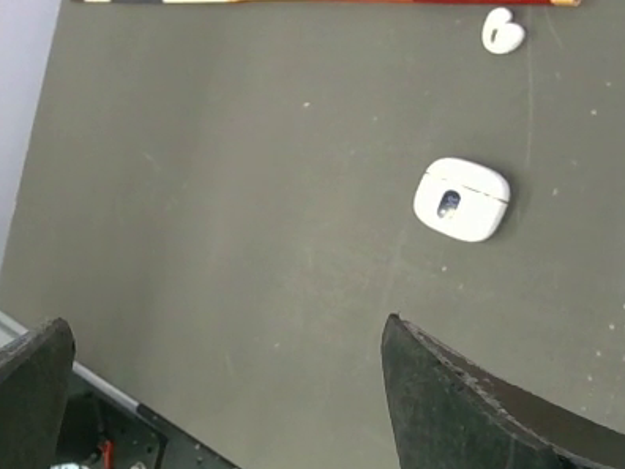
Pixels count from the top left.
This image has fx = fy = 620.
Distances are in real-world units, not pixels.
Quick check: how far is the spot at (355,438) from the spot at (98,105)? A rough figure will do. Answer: 17 inches
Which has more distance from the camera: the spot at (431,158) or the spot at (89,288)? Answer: the spot at (89,288)
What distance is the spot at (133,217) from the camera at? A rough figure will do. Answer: 23 inches
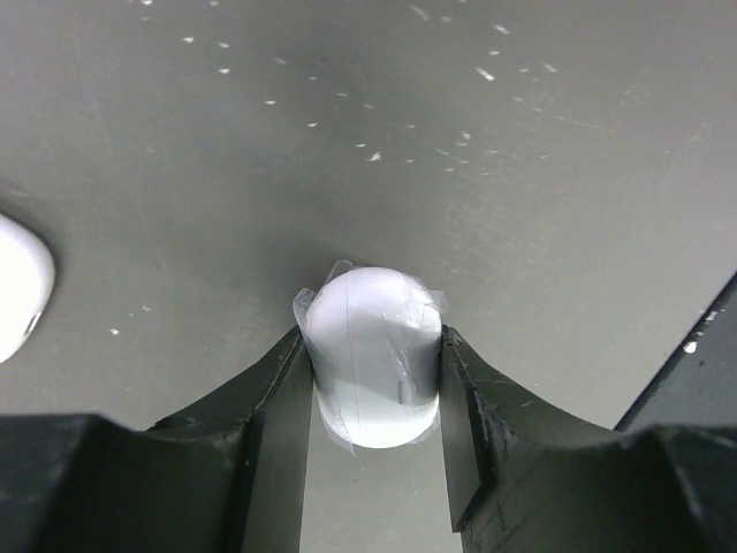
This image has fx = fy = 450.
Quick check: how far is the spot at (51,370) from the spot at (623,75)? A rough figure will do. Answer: 9 inches
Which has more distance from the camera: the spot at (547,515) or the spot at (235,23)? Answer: the spot at (235,23)
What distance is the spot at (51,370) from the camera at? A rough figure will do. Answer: 6 inches
